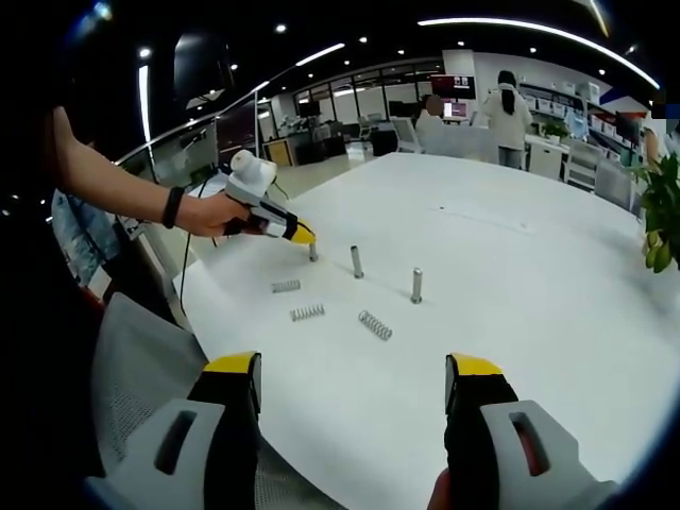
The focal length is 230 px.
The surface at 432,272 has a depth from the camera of 355 mm.
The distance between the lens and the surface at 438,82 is 2313 mm.
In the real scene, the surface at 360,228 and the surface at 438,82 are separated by 3339 mm, point to point.
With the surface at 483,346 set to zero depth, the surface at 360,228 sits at 276 mm.
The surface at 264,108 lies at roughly 4822 mm from the camera.
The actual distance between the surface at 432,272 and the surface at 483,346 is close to 156 mm.
